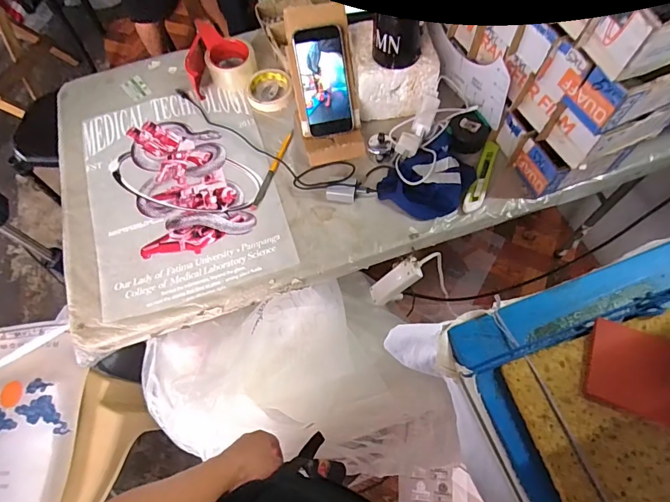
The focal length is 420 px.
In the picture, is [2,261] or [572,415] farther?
[2,261]

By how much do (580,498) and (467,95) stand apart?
0.645 metres

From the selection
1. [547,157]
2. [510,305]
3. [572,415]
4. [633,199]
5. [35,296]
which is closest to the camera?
[572,415]

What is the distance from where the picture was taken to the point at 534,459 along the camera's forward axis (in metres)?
0.368

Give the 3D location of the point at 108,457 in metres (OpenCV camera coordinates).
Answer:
(-0.468, 0.428, 0.860)

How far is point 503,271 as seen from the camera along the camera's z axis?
1.466 m

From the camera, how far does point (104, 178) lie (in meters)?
0.768

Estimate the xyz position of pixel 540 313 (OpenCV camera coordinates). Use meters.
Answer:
(0.211, 0.064, 0.427)

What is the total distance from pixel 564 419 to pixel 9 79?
2.246 metres

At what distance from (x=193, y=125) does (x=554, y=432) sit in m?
0.774

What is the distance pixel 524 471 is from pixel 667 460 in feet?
0.394

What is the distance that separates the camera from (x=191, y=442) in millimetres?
670

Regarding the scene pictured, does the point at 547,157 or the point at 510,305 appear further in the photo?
the point at 547,157

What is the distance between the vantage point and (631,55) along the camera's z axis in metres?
0.454

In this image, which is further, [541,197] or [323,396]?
[323,396]

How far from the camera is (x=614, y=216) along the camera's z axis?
47.10 inches

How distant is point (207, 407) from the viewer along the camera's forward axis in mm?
652

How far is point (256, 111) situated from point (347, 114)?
0.208m

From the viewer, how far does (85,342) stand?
63.1 cm

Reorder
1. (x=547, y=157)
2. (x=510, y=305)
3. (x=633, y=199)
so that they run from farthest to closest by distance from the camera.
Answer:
(x=633, y=199)
(x=547, y=157)
(x=510, y=305)

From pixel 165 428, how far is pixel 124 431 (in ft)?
0.836

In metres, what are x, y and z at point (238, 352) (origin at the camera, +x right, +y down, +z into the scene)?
(-0.173, 0.182, 0.746)

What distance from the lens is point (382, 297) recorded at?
0.803 m
